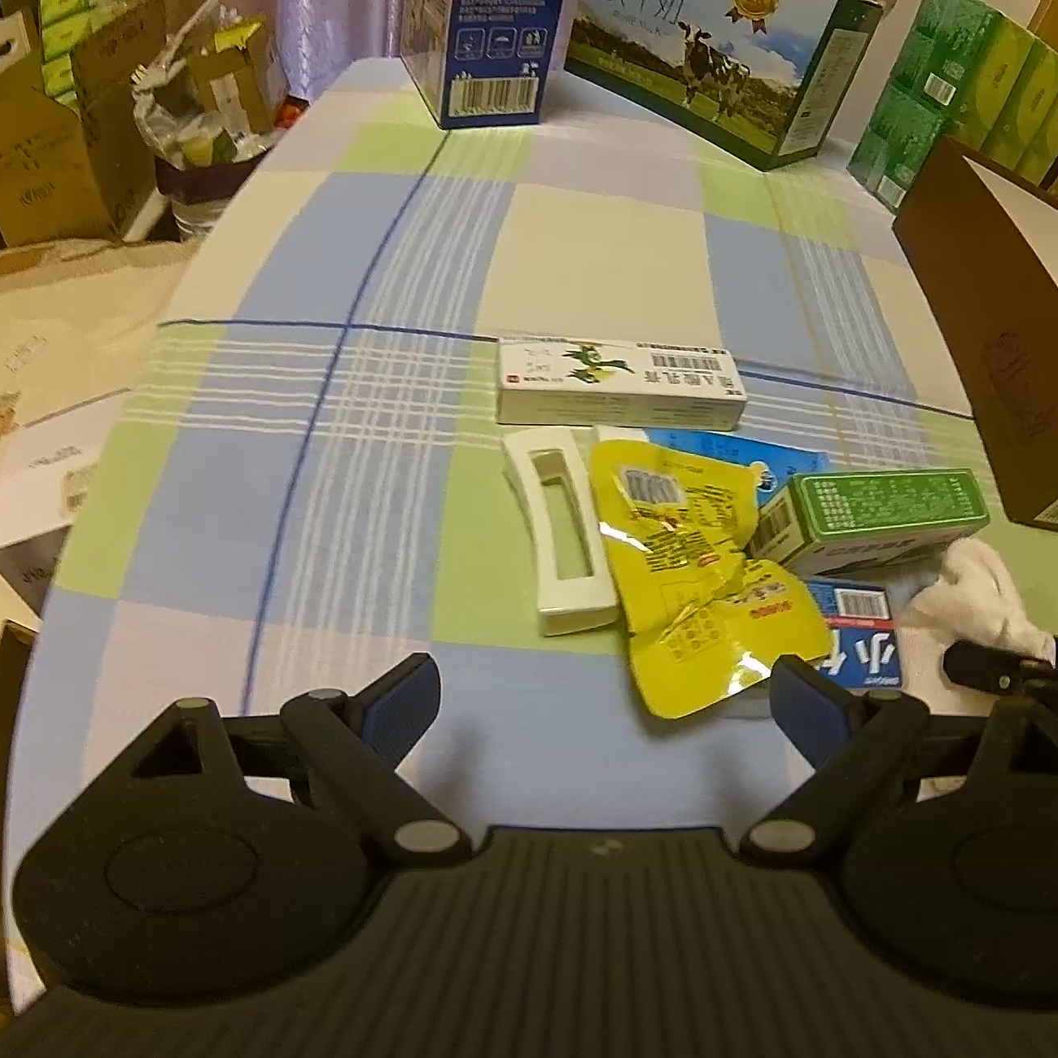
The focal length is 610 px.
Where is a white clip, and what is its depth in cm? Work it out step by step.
Pixel: (542, 453)
Edge pixels: (538, 428), (582, 630)
Span in pixels = √((582 − 538)² + (630 − 428)²) = 207 px
Actual span ≈ 8.4 cm
Distance from the camera = focal length × actual span ÷ span in pixels = 610 × 8.4 ÷ 207 = 24.8 cm
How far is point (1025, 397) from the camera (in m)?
0.311
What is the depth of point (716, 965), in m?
0.042
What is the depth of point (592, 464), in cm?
23.0
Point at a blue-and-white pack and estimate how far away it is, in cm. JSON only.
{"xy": [474, 56], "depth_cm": 35.3}
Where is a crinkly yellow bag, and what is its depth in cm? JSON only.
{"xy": [714, 615], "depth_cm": 20.4}
